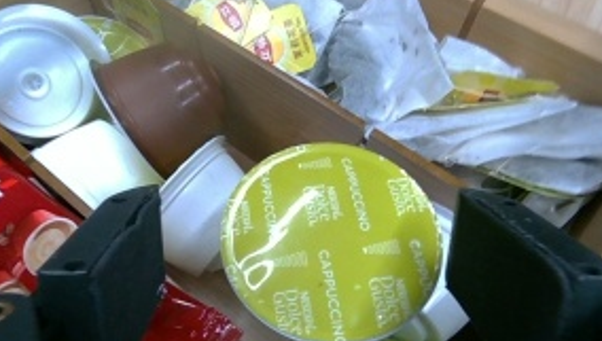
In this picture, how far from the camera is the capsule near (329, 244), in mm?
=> 108 millimeters.
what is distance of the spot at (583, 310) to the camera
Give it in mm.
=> 63 millimeters.
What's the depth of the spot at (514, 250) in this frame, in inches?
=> 3.0 inches.
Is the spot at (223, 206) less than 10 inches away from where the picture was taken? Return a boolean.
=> True
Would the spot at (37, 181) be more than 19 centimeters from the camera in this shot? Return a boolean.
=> False
